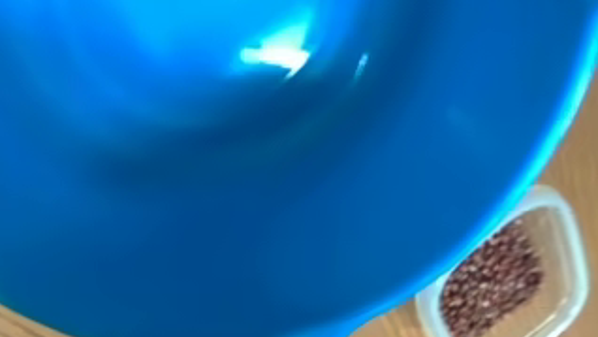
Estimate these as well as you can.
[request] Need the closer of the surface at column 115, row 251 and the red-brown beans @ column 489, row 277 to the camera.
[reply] the surface at column 115, row 251
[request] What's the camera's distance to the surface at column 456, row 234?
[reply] 7.6 cm
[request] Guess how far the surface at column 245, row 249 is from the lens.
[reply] 9.0 cm
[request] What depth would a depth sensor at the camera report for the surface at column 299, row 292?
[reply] 8.0 cm
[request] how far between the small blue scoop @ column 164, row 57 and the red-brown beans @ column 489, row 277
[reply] 38.7 cm
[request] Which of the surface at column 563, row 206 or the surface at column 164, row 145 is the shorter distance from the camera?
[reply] the surface at column 164, row 145
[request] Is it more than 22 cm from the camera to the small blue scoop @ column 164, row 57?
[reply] no
